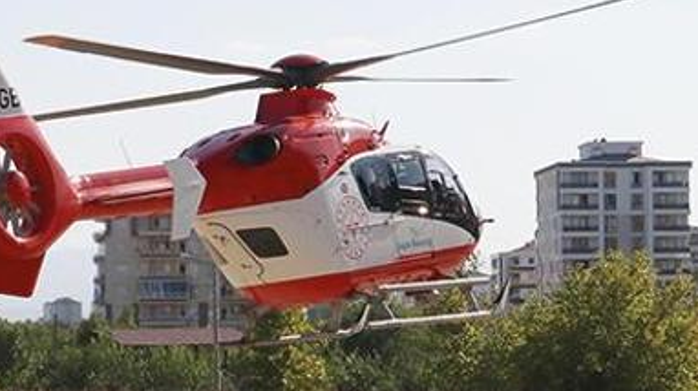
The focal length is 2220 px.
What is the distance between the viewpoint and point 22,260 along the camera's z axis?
27267mm

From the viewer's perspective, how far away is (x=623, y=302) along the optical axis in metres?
57.9

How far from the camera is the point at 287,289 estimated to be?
31239 millimetres

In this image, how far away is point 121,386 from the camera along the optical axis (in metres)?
80.1

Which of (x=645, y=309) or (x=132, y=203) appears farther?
(x=645, y=309)

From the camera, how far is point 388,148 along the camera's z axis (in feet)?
105

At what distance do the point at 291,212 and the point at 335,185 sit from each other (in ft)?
2.85

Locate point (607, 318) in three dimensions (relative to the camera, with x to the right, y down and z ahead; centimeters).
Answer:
(678, 324, 5794)

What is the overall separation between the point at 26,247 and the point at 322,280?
208 inches

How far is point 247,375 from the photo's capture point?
56570mm

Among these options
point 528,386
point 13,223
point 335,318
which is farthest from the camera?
point 528,386

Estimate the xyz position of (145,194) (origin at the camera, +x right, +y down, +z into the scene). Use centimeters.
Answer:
(-266, -1, 2913)

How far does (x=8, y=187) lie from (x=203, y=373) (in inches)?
1890

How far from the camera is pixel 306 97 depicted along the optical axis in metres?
31.7

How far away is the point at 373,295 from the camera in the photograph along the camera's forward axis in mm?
32352

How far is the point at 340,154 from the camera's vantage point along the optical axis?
31.3m

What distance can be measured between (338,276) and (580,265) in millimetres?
33454

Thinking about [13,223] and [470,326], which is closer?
[13,223]

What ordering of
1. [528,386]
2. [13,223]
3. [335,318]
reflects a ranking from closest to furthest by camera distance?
[13,223] < [335,318] < [528,386]

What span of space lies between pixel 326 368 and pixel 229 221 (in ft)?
93.6

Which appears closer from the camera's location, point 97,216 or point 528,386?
point 97,216

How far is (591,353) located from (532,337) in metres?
1.67

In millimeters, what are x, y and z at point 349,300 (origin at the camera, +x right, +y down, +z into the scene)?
(14, 1530, 32335)
